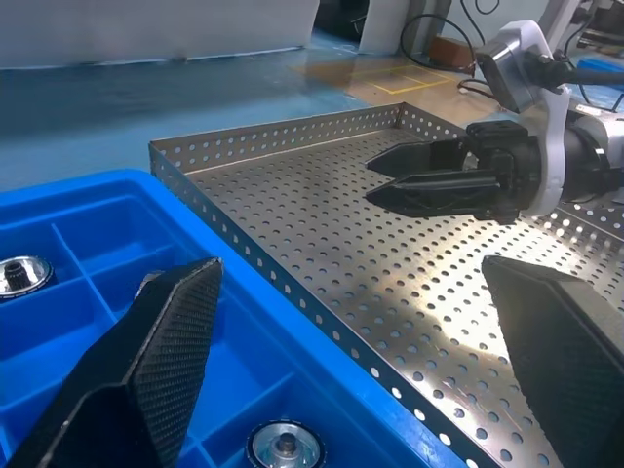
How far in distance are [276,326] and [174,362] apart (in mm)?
118

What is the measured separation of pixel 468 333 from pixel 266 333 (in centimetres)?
16.2

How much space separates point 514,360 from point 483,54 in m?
0.211

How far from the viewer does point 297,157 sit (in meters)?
0.474

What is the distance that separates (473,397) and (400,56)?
43.65 inches

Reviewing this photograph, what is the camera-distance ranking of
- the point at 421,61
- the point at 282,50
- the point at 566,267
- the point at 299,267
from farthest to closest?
the point at 421,61, the point at 282,50, the point at 566,267, the point at 299,267

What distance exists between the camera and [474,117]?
2.384 feet

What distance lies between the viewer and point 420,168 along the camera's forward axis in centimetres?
30.5

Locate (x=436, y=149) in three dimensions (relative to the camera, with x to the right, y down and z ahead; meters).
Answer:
(0.096, -0.066, 0.292)

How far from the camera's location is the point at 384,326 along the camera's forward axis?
0.270 m

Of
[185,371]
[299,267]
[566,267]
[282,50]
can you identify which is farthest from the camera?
[282,50]

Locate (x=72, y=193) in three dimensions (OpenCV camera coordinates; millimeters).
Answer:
(-149, -27, 237)

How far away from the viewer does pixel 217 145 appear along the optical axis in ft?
1.363

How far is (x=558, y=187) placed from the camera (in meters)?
0.233

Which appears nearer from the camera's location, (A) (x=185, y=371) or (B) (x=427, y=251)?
(A) (x=185, y=371)

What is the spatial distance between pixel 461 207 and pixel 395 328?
0.312ft

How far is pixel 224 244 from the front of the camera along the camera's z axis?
0.746 ft

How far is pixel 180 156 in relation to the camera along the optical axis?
39.2 cm

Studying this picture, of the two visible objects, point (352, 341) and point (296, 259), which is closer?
point (352, 341)

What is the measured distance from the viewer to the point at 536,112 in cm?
23.7

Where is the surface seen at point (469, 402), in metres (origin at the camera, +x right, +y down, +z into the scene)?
(0.096, 0.101, 0.231)

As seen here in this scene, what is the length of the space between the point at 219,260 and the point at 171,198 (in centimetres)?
17.3
